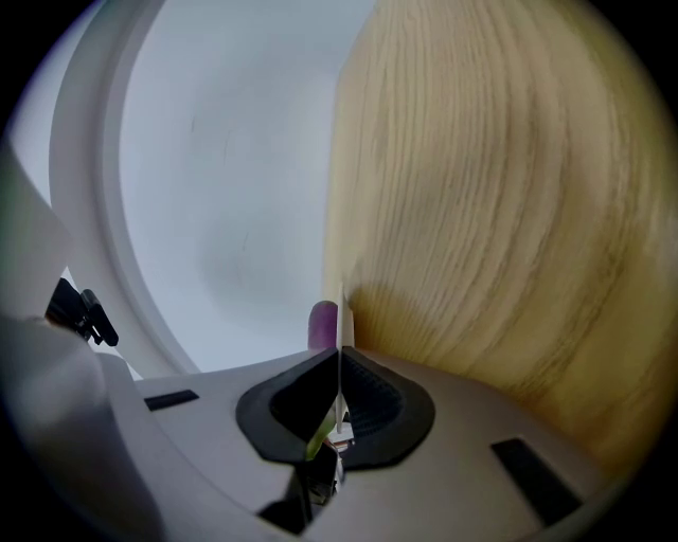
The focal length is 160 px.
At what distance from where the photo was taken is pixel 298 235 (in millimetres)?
390

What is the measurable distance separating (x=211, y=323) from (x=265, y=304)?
23.2 cm

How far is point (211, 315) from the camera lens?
17.40 inches

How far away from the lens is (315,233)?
0.397 metres

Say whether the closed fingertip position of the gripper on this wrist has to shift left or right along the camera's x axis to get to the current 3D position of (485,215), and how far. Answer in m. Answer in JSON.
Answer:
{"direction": "right", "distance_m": 0.054}

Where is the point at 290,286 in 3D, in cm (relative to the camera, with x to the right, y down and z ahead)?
(-14.7, 4.9, 45.7)

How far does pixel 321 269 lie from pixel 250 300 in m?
0.242

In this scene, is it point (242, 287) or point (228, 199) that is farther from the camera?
point (242, 287)

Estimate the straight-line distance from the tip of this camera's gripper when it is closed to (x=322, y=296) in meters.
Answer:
0.376

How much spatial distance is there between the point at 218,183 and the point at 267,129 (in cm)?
16.1

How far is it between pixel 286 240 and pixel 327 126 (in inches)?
11.23

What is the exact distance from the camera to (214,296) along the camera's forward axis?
0.413m

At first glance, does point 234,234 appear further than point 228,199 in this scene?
Yes

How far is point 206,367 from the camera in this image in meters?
0.562

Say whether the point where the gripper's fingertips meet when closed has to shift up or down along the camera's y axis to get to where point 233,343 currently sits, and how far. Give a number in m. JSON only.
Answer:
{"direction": "down", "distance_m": 0.234}

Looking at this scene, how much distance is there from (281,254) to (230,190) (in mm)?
200

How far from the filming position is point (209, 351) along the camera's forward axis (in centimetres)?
51.6

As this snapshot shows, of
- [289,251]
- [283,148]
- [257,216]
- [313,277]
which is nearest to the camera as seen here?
[283,148]

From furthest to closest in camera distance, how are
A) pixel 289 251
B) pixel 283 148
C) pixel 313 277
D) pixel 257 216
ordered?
pixel 313 277
pixel 289 251
pixel 257 216
pixel 283 148

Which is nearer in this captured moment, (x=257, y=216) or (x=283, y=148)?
(x=283, y=148)

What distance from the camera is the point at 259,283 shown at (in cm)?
42.9

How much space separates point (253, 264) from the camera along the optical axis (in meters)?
0.399

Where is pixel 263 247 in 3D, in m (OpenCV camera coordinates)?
(-0.198, -0.057, 0.383)

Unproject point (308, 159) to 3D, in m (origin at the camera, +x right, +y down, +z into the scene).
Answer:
(-0.071, -0.244, 0.309)

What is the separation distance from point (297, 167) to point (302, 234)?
158mm

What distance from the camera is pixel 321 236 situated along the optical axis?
0.403 meters

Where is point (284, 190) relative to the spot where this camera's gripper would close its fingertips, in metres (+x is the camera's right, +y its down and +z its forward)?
(-0.121, -0.234, 0.225)
